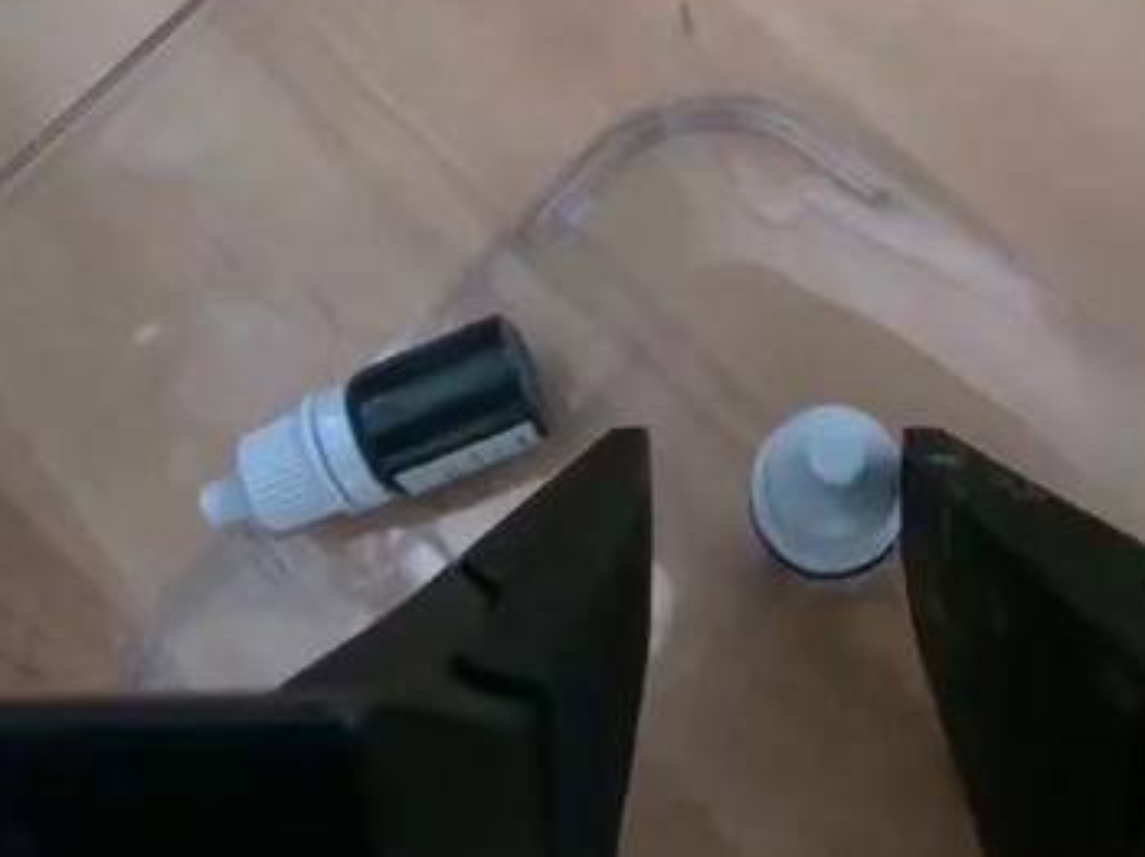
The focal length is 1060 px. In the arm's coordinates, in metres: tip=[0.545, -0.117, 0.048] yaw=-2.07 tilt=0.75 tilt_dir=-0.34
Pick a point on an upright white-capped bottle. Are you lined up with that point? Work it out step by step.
Upright white-capped bottle: at (829, 492)
Where the gripper would land, going straight down: (791, 480)
Gap right in the picture ≈ 0.004 m
Gap up in the picture ≈ -0.001 m
Picture right, in the arm's axes = (cos(yaw), sin(yaw)) = (cos(-2.07), sin(-2.07)) = (-0.479, -0.878)
Picture up, in the arm's axes = (-sin(yaw), cos(yaw)) = (0.878, -0.479)
Move = gap right * picture right + gap up * picture up = 0.004 * (-0.479, -0.878) + (-0.001) * (0.878, -0.479) = (-0.003, -0.003) m
New position = tip + move = (0.545, -0.117) + (-0.003, -0.003) = (0.542, -0.120) m
Distance to move = sqrt((-0.003)^2 + (-0.003)^2) = 0.004 m
Lined up (within 0.02 m)? 0.004 < 0.02, so yes
